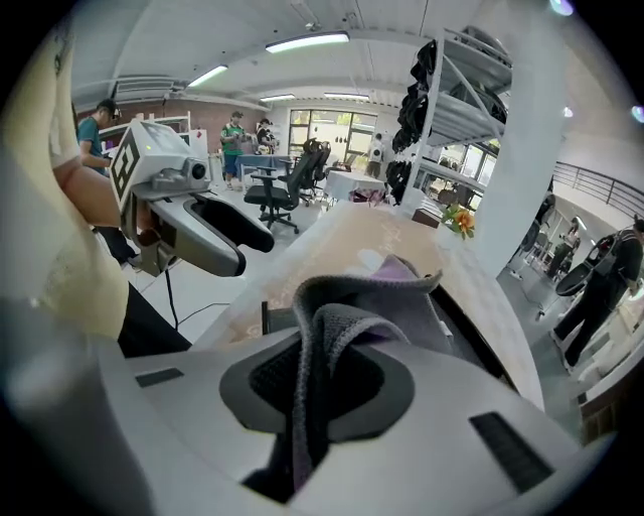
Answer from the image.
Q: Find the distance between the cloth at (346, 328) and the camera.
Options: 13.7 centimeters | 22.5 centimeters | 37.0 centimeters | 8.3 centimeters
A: 8.3 centimeters
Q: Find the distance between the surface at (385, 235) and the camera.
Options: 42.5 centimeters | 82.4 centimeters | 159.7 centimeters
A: 42.5 centimeters
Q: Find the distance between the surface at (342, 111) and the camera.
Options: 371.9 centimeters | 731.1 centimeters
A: 371.9 centimeters
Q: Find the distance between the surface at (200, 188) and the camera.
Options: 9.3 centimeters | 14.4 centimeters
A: 14.4 centimeters
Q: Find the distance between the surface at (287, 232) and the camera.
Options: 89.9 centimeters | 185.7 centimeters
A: 185.7 centimeters
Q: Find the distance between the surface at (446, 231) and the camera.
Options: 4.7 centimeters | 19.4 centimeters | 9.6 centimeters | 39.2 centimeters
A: 39.2 centimeters
